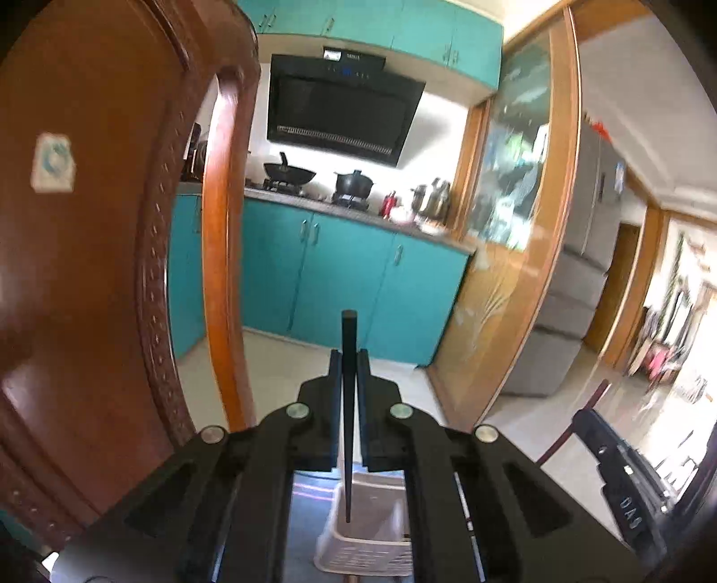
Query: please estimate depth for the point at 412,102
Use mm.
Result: 1278 mm
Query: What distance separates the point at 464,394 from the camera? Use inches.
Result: 43.3 in
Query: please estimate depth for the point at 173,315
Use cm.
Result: 94.4 cm
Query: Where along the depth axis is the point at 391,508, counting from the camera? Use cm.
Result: 23.0 cm
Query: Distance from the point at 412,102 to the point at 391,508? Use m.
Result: 1.704 m
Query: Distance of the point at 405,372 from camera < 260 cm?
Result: yes
